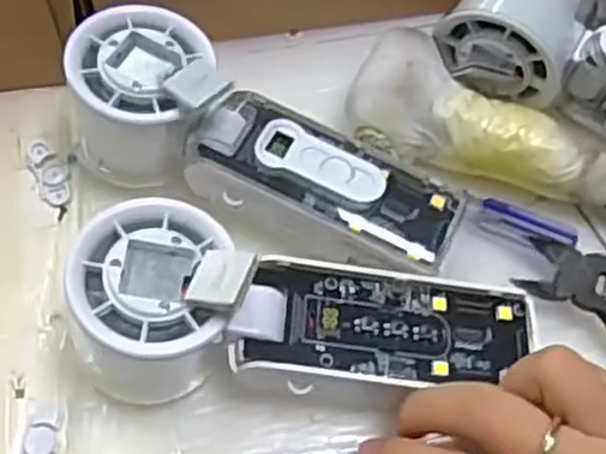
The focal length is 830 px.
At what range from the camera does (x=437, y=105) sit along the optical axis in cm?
34.3

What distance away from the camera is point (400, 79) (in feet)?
1.127

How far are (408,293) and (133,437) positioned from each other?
113mm

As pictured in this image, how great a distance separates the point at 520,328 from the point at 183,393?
125 millimetres

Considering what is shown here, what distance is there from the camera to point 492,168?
0.343 meters

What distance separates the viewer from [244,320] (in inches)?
11.55

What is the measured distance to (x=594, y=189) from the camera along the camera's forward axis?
0.341 metres

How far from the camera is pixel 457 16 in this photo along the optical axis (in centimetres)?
35.3

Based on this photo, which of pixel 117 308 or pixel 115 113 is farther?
pixel 115 113

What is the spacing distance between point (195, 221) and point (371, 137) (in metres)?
0.092

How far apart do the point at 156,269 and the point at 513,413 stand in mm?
122

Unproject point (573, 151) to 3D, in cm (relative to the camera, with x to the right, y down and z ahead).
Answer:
(11.0, -3.1, 34.0)

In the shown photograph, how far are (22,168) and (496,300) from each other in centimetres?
20.9

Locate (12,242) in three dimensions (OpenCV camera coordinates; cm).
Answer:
(-12.1, 0.6, 34.3)

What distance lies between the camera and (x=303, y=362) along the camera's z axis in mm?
288

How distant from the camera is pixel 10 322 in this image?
1.070 feet

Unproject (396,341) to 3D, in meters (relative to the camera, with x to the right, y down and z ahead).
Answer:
(0.033, 0.040, 0.295)

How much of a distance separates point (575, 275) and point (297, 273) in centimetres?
11.1

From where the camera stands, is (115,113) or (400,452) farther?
(115,113)

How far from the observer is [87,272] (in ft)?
0.898
